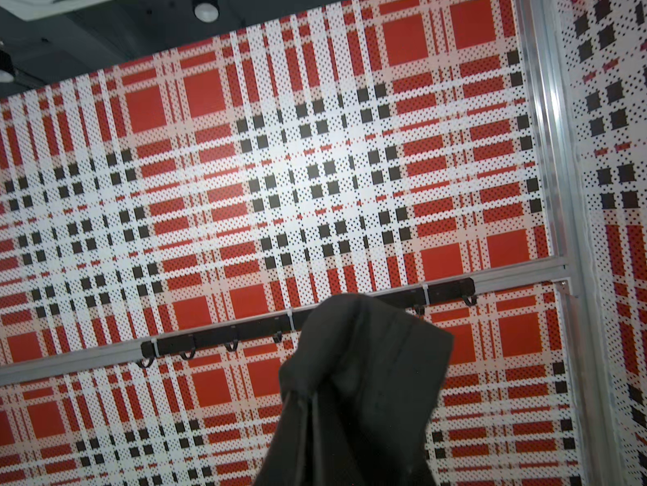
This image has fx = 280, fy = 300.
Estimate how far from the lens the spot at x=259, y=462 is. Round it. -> 57 centimeters
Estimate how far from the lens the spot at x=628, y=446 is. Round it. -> 47 centimeters
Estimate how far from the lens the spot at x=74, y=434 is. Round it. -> 56 centimeters
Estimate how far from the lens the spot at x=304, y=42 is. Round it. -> 47 centimeters
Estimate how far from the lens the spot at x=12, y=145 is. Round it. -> 50 centimeters
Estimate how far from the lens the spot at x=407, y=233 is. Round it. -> 50 centimeters
